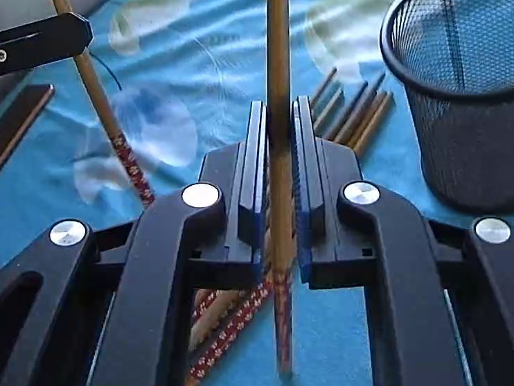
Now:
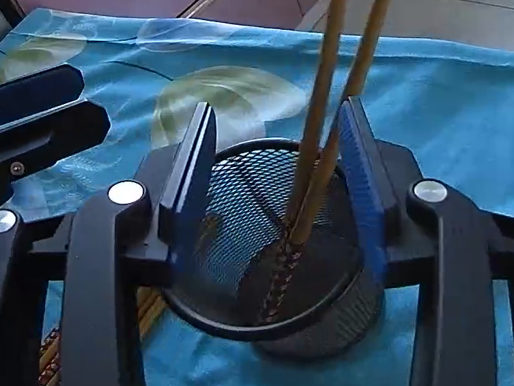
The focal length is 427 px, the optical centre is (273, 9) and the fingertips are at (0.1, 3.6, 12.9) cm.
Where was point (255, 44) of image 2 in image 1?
out of view
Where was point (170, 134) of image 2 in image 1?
[325, 38]
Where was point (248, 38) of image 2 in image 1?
out of view
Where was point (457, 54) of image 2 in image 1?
out of view
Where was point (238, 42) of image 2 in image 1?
out of view
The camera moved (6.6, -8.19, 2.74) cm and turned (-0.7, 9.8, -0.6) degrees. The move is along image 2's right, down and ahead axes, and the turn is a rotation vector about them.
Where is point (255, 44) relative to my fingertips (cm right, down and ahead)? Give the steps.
In image 1: out of view, so can't triangulate
Depth ~ 37.8 cm
Right of the camera = (x - centre x) * depth / focal length = (255 - 273) * 37.8 / 427 = -1.6 cm
Down from the camera = (y - centre y) * depth / focal length = (44 - 9) * 37.8 / 427 = 3.1 cm
Offset = (right, down, depth) - fingertips = (-1.6, 3.1, 37.8) - (0.1, 3.6, 12.9) = (-1.7, -0.5, 24.9) cm
Between the fingers? no
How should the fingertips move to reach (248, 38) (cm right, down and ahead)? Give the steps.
In image 1: out of view, so can't triangulate
Depth ~ 38.6 cm
Right of the camera = (x - centre x) * depth / focal length = (248 - 273) * 38.6 / 427 = -2.3 cm
Down from the camera = (y - centre y) * depth / focal length = (38 - 9) * 38.6 / 427 = 2.6 cm
Offset = (right, down, depth) - fingertips = (-2.3, 2.6, 38.6) - (0.1, 3.6, 12.9) = (-2.4, -1.0, 25.7) cm
Between the fingers? no
